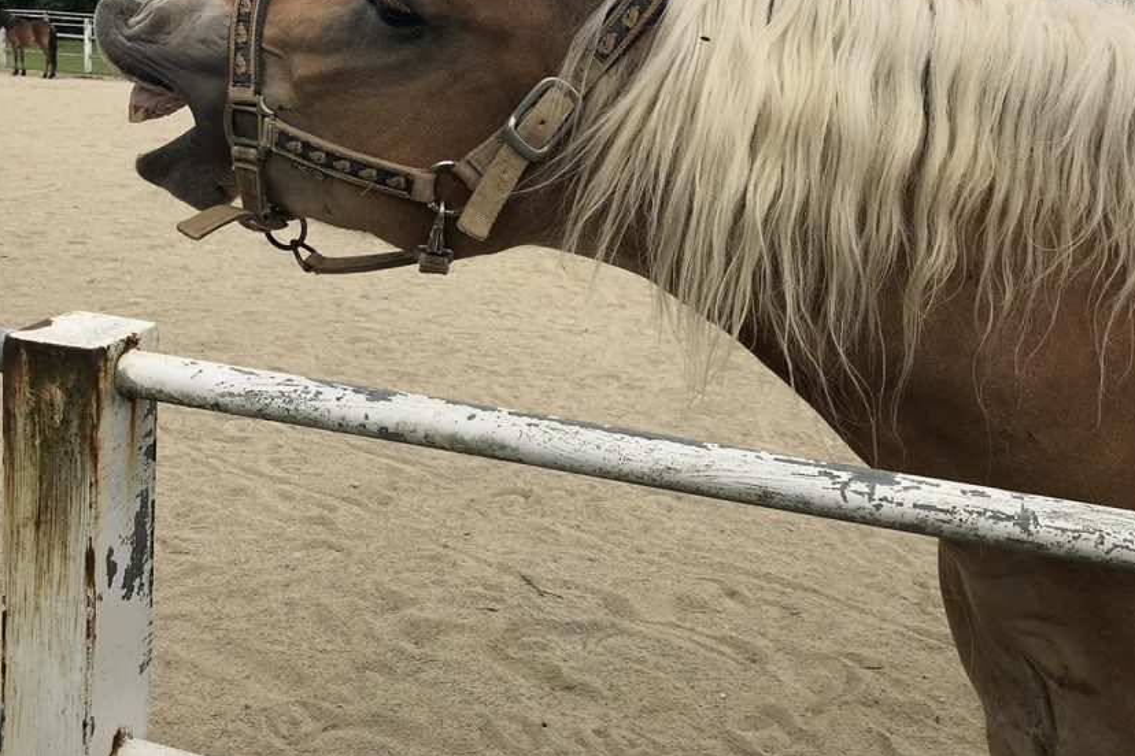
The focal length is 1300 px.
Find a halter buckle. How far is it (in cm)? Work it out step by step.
Pixel: (528, 108)
Edges: (517, 151), (568, 81)
Apparent size = √((568 − 517)² + (151 − 81)²) = 87 px
Real size ≈ 7.2 cm
Distance from the camera = focal length × real size ÷ apparent size = 1300 × 7.2 ÷ 87 = 107.6 cm
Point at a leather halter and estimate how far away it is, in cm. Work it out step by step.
Pixel: (388, 175)
Edges: (178, 226), (662, 11)
Apparent size = √((662 − 178)² + (226 − 11)²) = 530 px
Real size ≈ 46.4 cm
Distance from the camera = focal length × real size ÷ apparent size = 1300 × 46.4 ÷ 530 = 113.8 cm
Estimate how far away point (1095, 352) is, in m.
1.018
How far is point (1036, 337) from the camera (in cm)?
101.9
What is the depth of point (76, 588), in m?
0.899
